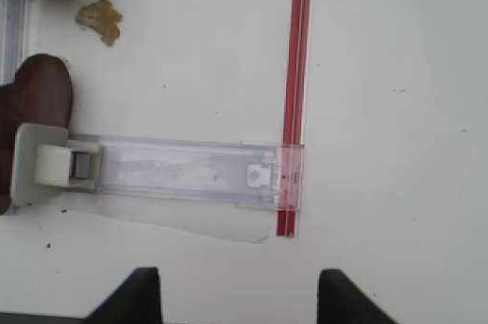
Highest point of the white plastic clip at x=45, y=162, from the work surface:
6.1 cm
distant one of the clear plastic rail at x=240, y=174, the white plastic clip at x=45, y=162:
The clear plastic rail
